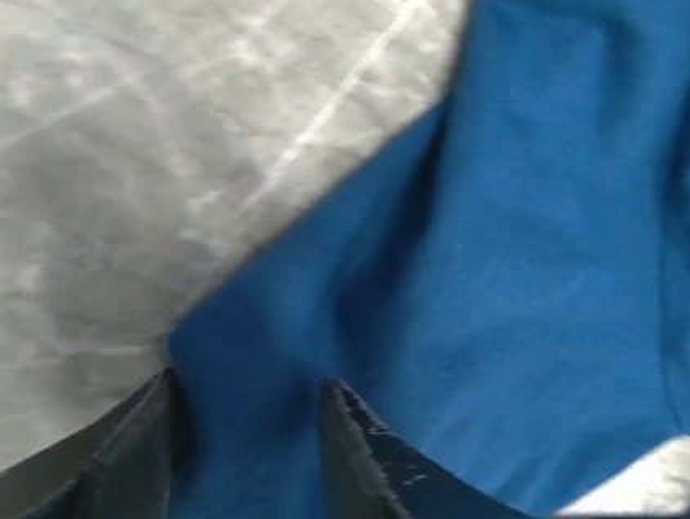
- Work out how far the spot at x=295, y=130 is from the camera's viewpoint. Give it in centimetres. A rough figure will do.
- The depth of the spot at x=295, y=130 is 14 centimetres.
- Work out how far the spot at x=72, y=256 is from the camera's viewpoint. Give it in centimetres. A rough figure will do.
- The depth of the spot at x=72, y=256 is 12 centimetres.
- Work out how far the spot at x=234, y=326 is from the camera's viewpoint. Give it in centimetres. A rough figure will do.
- The depth of the spot at x=234, y=326 is 14 centimetres.
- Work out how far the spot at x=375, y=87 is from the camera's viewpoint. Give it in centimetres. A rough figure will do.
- The depth of the spot at x=375, y=87 is 14 centimetres.
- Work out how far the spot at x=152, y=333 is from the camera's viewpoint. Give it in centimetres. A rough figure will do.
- The depth of the spot at x=152, y=333 is 14 centimetres.
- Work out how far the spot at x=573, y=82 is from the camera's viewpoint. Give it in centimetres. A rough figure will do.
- The depth of the spot at x=573, y=82 is 15 centimetres.
